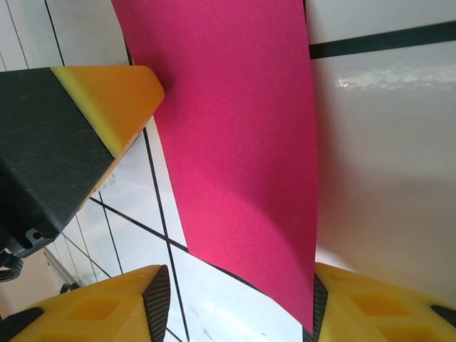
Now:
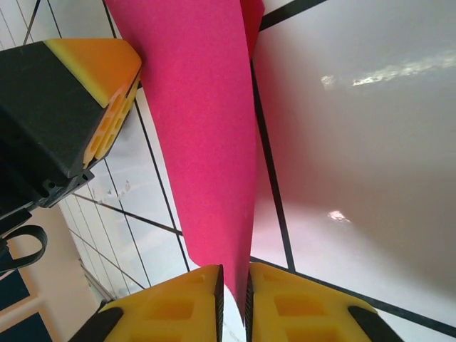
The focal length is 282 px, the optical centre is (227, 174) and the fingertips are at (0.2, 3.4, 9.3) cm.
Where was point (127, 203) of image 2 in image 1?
[109, 197]
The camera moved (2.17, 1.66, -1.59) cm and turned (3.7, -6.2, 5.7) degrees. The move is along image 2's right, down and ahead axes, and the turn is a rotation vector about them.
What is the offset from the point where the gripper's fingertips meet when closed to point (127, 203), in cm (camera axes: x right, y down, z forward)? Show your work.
Match in image 1: (109, 197)
Lens distortion: small
Corrected for the turn = (109, 197) rotated by (-3.7, 6.2, -5.7) degrees = (146, 224)
Shift in y = 224 - 203 = 21 px
Pixels from centre = 224 - 174 = 50 px
Depth = (focal length · move down - pixels from centre · move ahead) / shift = (282 · 1.66 - 50 · (-1.59)) / 21 = (468.12 - (-79.5)) / 21 = 547.62 / 21 = 26.1 cm
Right of the camera = (x - centre x) · depth / focal length = (127 - 227) · 26.1 / 282 = -9.3 cm
Down from the camera = (y - centre y) · depth / focal length = (203 - 174) · 26.1 / 282 = 2.7 cm
From the fingertips = (right, down, depth) - fingertips = (-9.3, 2.7, 26.1) - (0.2, 3.4, 9.3) = (-9.5, -0.7, 16.8) cm
If I closed now, would that point be between the fingertips? no
